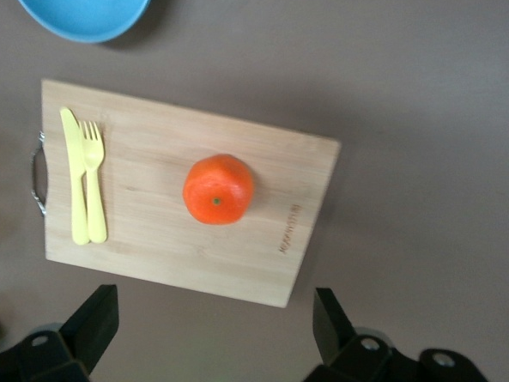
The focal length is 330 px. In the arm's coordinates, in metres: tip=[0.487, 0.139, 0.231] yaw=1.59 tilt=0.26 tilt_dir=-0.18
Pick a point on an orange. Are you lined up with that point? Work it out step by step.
Orange: pixel (218, 191)
Where the gripper would land: (235, 181)
Gap right in the image ≈ -0.016 m
Gap up in the image ≈ -0.009 m
Image right, in the arm's axes = (cos(yaw), sin(yaw)) = (cos(1.59), sin(1.59)) = (-0.019, 1.000)
Image up, in the arm's axes = (-sin(yaw), cos(yaw)) = (-1.000, -0.019)
Move = gap right * image right + gap up * image up = -0.016 * (-0.019, 1.000) + (-0.009) * (-1.000, -0.019) = (0.009, -0.016) m
Goal = tip + move = (0.487, 0.139) + (0.009, -0.016) = (0.496, 0.123) m
Distance to move = sqrt(0.009^2 + (-0.016)^2) = 0.018 m
Lined up (within 0.02 m)? 0.018 < 0.02, so yes
